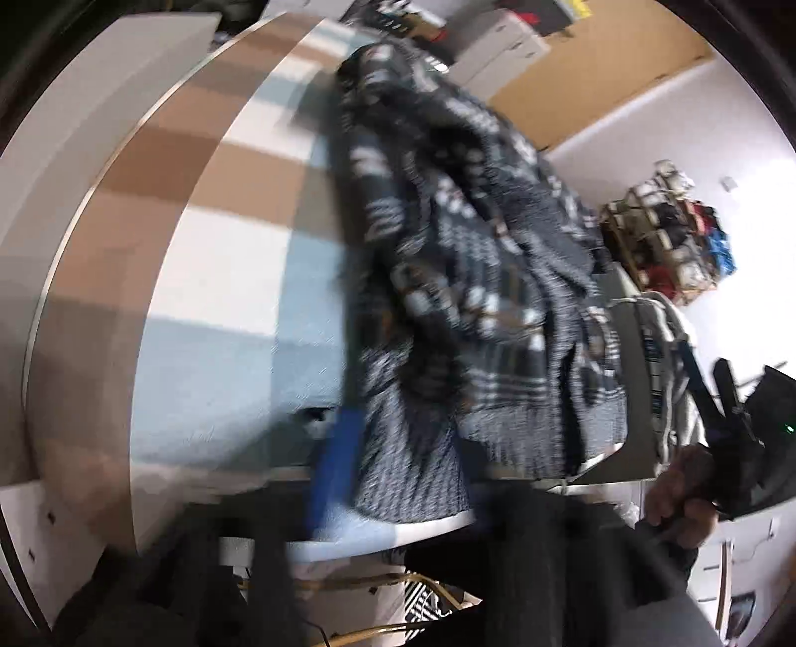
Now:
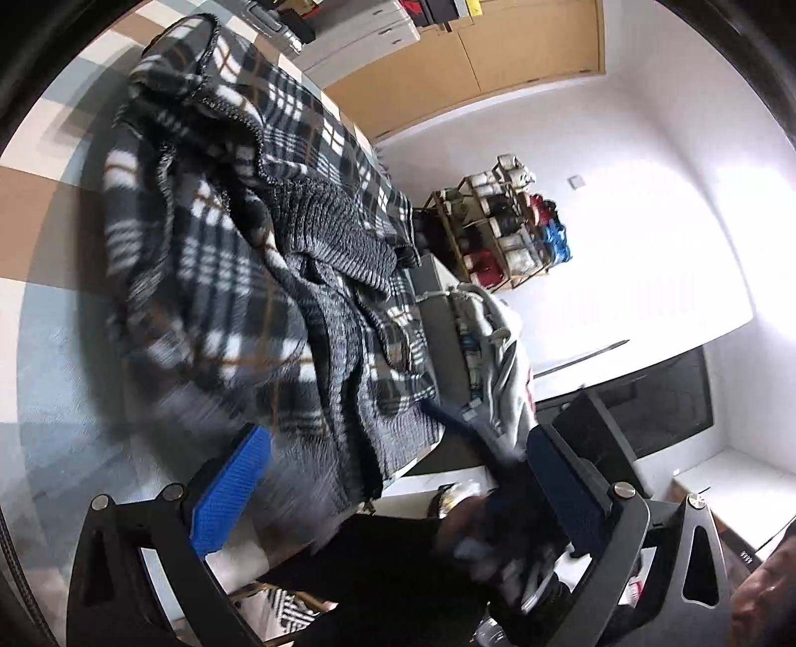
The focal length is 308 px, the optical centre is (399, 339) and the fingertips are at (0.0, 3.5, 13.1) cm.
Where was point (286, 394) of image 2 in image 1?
[518, 360]
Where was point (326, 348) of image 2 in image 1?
[551, 324]
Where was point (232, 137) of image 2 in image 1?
[457, 141]
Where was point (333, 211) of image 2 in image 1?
[544, 211]
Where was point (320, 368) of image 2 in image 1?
[547, 340]
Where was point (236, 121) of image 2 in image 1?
[462, 130]
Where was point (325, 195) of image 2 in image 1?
[536, 197]
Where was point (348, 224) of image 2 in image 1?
[555, 225]
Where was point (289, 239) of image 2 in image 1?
[512, 232]
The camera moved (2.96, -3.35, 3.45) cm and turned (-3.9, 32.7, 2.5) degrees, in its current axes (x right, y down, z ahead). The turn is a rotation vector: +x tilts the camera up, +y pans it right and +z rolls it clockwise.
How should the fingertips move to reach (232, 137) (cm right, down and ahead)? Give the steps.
Same point in image 1: (457, 141)
Lens distortion: too large to triangulate
Depth by eye ≈ 12.6 cm
Right of the camera ≈ -9.4 cm
Down from the camera ≈ -11.4 cm
From the fingertips = (right, down, depth) - fingertips = (-9.4, -11.4, 12.6) - (0.0, 3.5, 13.1) = (-9.4, -14.9, -0.5) cm
If I closed now, would that point be between the fingertips? no
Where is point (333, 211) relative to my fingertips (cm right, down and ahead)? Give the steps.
Same point in image 1: (544, 211)
Lens distortion: too large to triangulate
Depth by eye ≈ 23.6 cm
Right of the camera ≈ -5.5 cm
Down from the camera ≈ -10.7 cm
From the fingertips = (right, down, depth) - fingertips = (-5.5, -10.7, 23.6) - (0.0, 3.5, 13.1) = (-5.5, -14.2, 10.5) cm
If I closed now, would that point be between the fingertips? no
